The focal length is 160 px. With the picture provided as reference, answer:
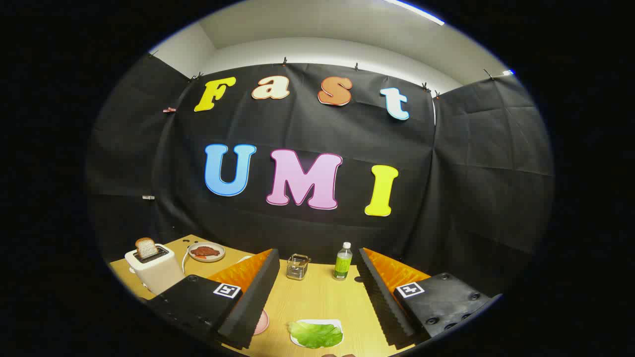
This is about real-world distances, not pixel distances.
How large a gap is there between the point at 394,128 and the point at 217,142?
41.45 inches

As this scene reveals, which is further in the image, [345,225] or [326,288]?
[345,225]

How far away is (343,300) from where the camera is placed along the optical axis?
0.433 meters

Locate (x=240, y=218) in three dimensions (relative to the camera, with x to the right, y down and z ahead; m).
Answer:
(-0.438, 0.206, 0.785)

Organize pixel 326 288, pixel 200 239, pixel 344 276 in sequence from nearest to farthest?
pixel 326 288
pixel 344 276
pixel 200 239

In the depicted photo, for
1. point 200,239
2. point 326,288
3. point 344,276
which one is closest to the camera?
point 326,288

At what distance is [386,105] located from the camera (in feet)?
2.852

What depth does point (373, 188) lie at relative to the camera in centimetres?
82.2

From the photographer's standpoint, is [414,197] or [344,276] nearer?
[344,276]

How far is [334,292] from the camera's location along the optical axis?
0.490 meters

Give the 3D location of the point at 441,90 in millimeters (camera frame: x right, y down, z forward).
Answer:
(1127, -1027, 948)

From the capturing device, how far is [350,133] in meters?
0.827

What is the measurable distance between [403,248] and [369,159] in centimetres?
64.8

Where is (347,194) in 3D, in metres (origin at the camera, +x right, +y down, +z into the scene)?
(0.125, 0.055, 0.810)

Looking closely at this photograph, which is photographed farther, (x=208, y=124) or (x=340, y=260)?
(x=208, y=124)

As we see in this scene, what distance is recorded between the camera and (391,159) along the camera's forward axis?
0.837 m

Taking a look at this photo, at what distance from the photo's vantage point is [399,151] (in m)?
0.843

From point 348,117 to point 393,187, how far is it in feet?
1.687

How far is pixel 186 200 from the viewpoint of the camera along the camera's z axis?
0.775 meters

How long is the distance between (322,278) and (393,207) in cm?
56.1

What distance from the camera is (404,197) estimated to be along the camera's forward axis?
2.750 feet

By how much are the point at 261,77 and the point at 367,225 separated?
4.132 ft

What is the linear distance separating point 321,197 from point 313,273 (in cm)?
42.6
